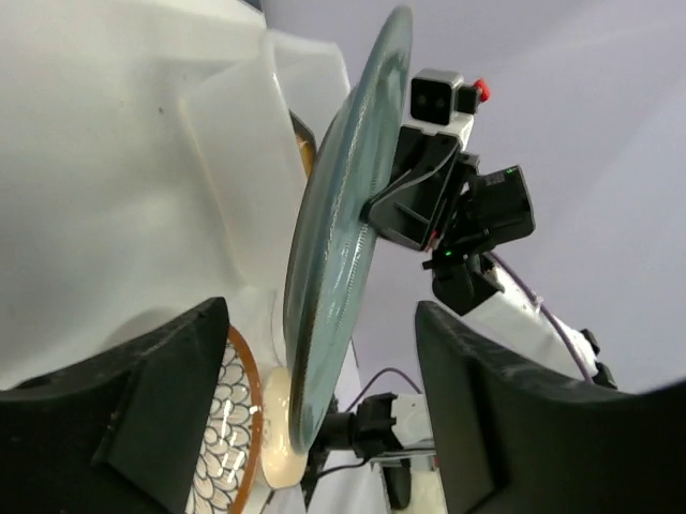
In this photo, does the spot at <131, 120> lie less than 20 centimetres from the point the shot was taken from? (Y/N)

N

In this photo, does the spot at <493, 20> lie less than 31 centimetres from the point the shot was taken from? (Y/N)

N

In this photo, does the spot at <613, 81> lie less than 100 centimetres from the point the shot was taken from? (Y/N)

Y

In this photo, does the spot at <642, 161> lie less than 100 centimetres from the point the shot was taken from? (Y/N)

Y

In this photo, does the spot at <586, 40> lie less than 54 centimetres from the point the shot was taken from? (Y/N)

N

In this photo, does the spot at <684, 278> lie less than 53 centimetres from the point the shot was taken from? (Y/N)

N

